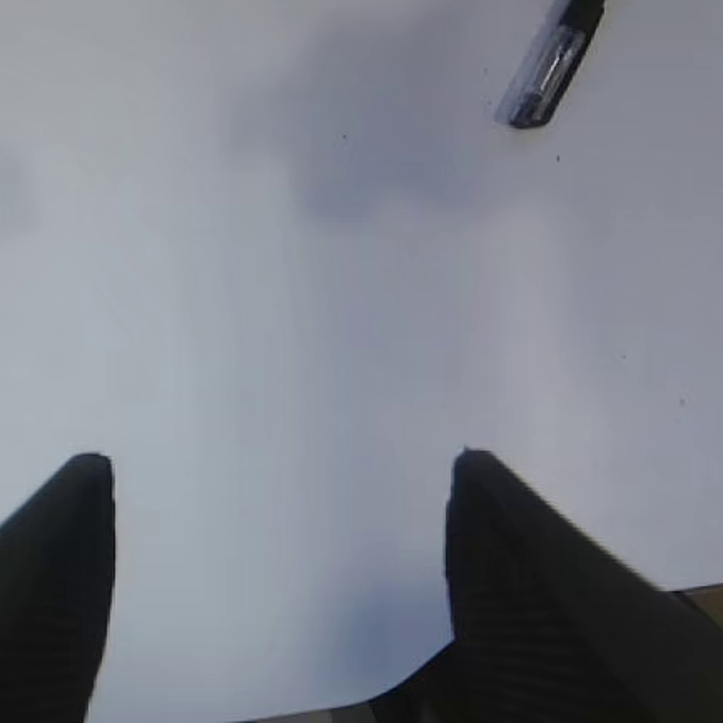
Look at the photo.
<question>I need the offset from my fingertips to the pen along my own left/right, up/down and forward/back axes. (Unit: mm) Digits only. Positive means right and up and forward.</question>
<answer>(99, 53, 196)</answer>
